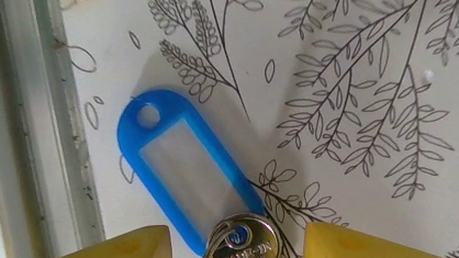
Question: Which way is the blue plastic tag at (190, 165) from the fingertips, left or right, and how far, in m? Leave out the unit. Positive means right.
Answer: -0.012

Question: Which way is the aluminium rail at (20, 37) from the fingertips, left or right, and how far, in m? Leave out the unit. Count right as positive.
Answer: -0.059

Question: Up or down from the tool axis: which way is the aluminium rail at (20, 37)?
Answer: up

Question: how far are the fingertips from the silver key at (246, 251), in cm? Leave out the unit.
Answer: 1.6

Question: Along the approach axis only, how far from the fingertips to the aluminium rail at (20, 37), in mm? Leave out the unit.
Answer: 42

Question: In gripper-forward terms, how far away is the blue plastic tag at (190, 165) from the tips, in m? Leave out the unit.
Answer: 0.022

